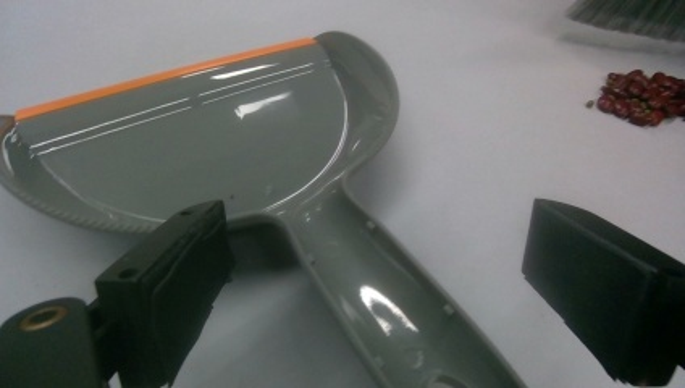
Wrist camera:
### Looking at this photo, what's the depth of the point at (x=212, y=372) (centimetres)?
Roughly 11.5 cm

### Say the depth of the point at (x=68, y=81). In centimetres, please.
Roughly 20.7 cm

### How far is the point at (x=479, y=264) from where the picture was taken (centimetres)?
Roughly 14.7 cm

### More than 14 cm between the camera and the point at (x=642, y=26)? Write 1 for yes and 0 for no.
1

